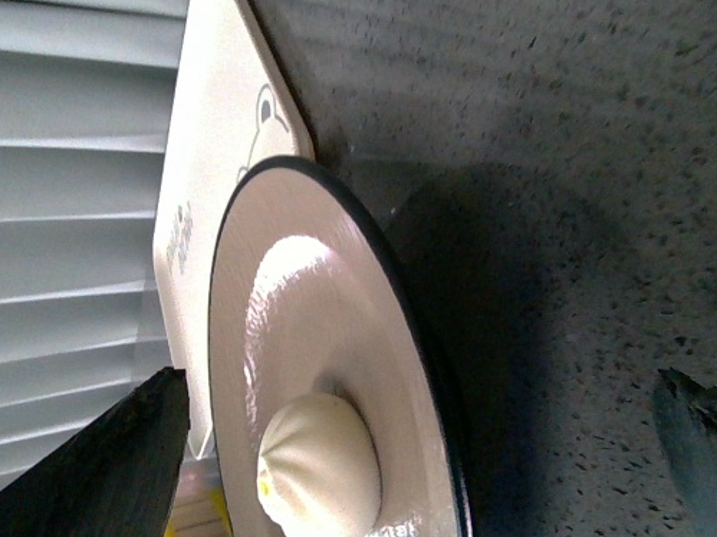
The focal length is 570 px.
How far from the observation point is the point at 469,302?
7.82 inches

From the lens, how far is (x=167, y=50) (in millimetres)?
550

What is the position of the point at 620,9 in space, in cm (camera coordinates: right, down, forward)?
(6.5, -6.5, 14.0)

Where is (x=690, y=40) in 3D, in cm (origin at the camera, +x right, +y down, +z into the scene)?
(7.4, -5.1, 12.6)

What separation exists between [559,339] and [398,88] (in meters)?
0.119

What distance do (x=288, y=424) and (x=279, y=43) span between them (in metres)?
0.221

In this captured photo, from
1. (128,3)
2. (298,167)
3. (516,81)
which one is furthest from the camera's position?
(128,3)

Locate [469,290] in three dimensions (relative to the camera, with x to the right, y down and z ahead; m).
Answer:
(0.038, 0.008, 0.198)

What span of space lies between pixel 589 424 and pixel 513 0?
0.413 ft

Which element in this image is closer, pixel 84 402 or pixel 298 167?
pixel 298 167

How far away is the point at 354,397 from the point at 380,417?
20 mm

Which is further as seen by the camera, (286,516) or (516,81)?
(286,516)

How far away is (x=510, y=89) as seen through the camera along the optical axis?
17.4cm

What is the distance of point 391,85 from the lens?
9.08 inches

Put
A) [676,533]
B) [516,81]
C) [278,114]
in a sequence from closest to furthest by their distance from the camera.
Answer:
[676,533] < [516,81] < [278,114]

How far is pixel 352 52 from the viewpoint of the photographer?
0.841 feet

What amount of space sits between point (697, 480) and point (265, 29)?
0.334 meters

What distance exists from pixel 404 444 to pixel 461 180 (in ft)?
0.312

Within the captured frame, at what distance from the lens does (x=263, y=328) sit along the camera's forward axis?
0.951 feet

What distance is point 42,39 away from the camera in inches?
19.57

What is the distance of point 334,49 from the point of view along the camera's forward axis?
0.271 meters

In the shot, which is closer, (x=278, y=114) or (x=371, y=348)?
(x=371, y=348)

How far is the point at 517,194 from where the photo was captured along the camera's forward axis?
0.574 ft
